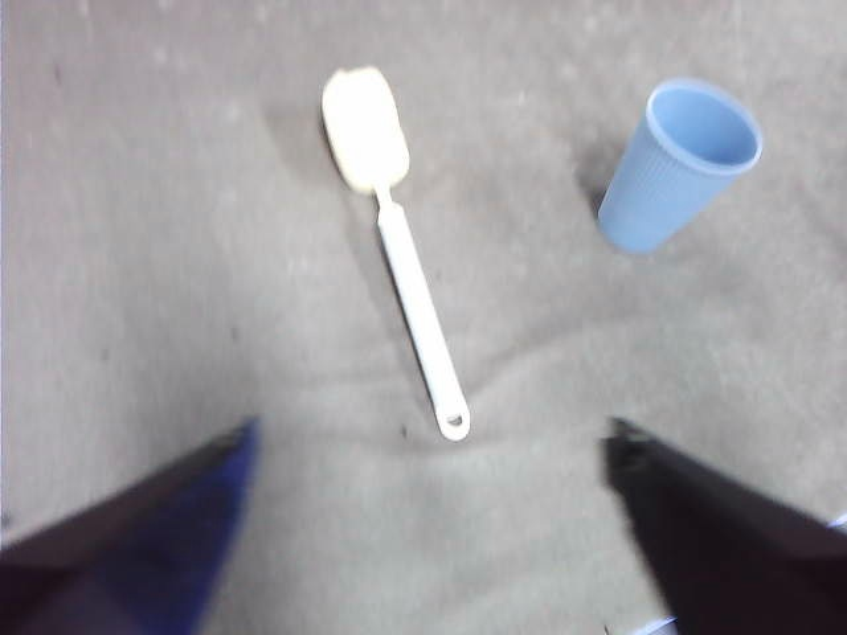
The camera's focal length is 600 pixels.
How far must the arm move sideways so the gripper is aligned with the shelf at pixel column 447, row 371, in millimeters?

I don't see any shelf in this image.

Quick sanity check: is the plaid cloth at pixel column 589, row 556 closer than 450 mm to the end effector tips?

I'd need a view that shows the plaid cloth, and this one doesn't.

